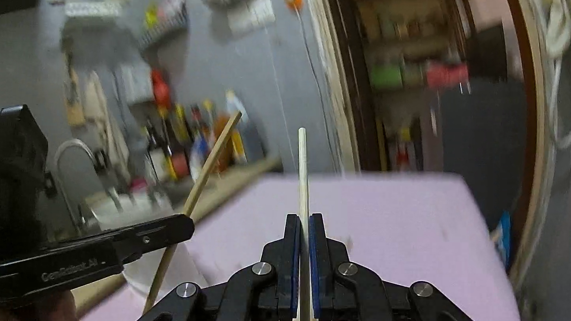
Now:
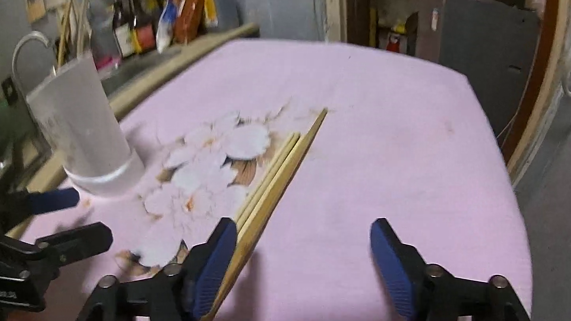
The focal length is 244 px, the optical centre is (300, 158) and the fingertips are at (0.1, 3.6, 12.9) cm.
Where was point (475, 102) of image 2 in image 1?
[467, 202]
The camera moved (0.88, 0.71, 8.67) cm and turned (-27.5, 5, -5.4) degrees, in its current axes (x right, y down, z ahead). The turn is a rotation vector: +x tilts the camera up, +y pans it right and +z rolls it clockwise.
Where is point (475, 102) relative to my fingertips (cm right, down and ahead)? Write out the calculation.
Same point in image 1: (467, 202)
Lens distortion: too large to triangulate
Depth by eye ≈ 24.2 cm
Right of the camera ≈ 22.0 cm
Down from the camera ≈ -7.0 cm
Offset = (right, down, depth) - fingertips = (22.0, -7.0, 24.2) - (0.1, 3.6, 12.9) = (21.9, -10.6, 11.3) cm
Would closing now pinch that exact spot? no
